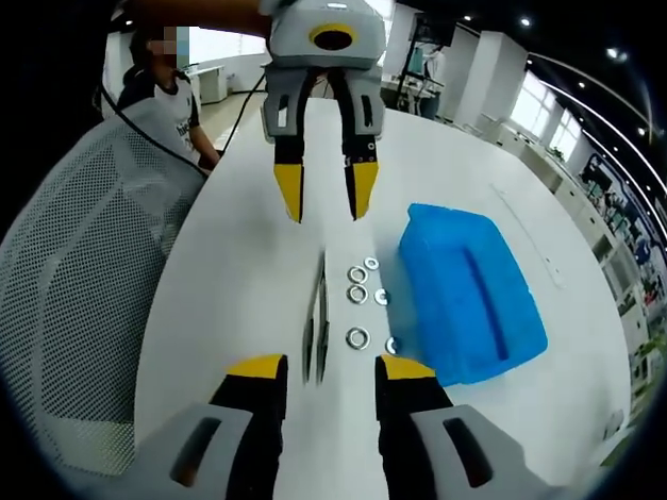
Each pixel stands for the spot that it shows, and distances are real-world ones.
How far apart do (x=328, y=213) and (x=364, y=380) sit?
0.604 ft

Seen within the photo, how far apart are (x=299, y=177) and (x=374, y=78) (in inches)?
3.97

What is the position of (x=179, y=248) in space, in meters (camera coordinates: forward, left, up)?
(0.199, 0.164, 0.003)

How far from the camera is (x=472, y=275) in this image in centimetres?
22.9

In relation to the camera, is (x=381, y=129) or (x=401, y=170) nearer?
(x=381, y=129)

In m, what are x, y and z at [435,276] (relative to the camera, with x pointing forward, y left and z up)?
(0.160, -0.079, -0.020)

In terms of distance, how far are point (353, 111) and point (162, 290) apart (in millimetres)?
228

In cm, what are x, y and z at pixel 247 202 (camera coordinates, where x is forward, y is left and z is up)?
(25.6, 10.5, 5.8)

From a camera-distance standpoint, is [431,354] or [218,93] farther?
[218,93]

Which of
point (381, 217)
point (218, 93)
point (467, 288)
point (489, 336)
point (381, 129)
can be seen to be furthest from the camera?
point (218, 93)

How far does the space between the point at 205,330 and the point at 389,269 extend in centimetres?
18.0

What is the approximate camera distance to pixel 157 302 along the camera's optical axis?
157mm

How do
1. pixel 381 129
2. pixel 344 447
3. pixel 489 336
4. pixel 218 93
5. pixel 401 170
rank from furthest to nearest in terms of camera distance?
pixel 218 93 → pixel 401 170 → pixel 489 336 → pixel 381 129 → pixel 344 447

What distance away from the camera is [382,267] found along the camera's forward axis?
0.221m

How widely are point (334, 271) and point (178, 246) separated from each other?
0.170 m

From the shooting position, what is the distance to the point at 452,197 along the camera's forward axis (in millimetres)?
340

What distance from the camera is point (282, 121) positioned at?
14.3 cm

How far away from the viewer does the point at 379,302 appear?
194 mm

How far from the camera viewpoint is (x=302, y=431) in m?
0.117

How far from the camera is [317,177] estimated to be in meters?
0.312

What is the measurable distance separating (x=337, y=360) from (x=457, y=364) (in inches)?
3.48

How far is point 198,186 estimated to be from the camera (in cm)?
27.1

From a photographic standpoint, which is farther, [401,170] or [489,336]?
[401,170]
